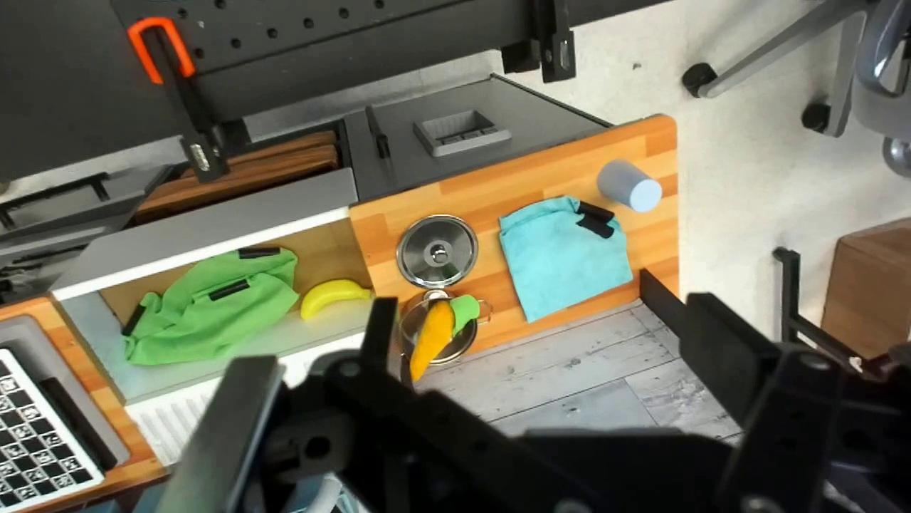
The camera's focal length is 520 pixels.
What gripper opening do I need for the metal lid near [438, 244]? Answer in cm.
9.9
